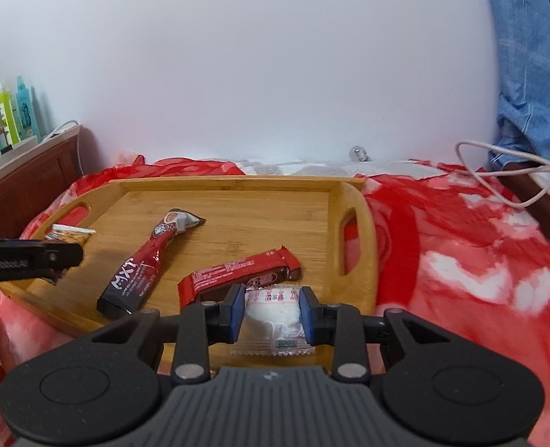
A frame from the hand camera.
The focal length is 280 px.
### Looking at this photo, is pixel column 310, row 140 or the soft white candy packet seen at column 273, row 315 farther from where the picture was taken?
That would be pixel column 310, row 140.

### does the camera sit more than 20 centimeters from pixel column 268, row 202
yes

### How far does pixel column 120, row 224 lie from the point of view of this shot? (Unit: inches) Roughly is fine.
12 inches, roughly.

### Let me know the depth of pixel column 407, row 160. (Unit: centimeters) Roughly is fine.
It's 51 centimeters away.

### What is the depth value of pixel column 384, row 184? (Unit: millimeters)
Its depth is about 323 millimeters.

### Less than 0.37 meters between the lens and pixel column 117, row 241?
yes

